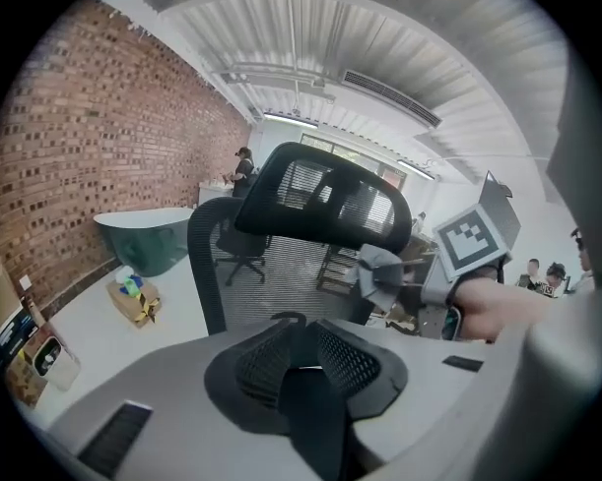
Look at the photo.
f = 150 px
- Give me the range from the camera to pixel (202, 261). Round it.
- 25 cm
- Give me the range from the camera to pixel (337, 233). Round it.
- 27 cm
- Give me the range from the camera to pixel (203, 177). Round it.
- 205 cm
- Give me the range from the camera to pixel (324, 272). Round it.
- 31 cm
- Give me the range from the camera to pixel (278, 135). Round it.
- 333 cm
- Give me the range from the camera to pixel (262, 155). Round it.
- 348 cm
